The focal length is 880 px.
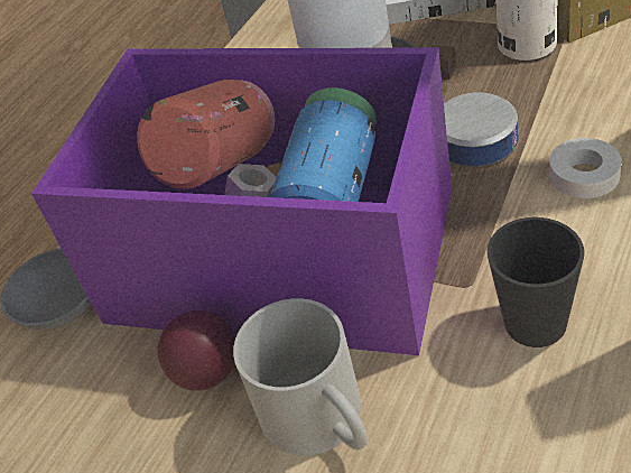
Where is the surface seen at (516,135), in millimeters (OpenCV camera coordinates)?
(202, -102, 878)

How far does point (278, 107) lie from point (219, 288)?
0.195 m

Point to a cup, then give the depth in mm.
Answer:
(536, 263), 728 mm

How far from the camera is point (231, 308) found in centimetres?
75.5

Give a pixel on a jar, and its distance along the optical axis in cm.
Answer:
(328, 148), 69.5 cm

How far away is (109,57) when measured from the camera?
1.267 m

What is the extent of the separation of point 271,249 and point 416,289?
123 millimetres

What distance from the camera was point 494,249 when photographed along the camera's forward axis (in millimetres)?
697

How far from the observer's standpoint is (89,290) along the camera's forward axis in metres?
0.789

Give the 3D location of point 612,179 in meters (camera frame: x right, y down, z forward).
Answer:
(0.278, -0.053, 0.819)

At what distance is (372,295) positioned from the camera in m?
0.693

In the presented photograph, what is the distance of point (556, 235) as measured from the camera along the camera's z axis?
0.699 metres

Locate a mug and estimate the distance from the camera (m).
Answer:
(294, 359), 0.736 m

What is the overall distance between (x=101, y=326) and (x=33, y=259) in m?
0.105

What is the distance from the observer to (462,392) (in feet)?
2.318

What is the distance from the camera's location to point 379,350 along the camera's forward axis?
2.447ft

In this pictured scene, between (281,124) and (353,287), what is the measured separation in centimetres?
22.2
